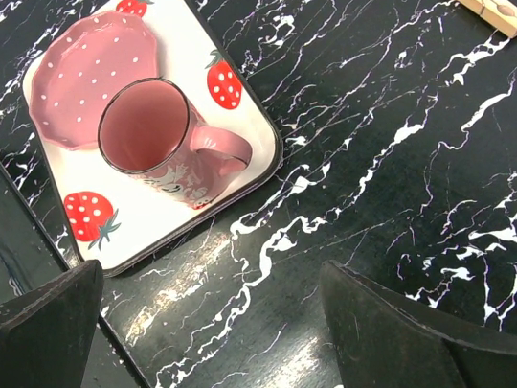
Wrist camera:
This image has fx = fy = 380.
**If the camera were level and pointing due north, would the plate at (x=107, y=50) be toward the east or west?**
west

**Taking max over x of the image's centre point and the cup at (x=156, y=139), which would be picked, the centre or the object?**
the centre

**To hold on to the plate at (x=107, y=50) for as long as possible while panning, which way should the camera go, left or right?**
left

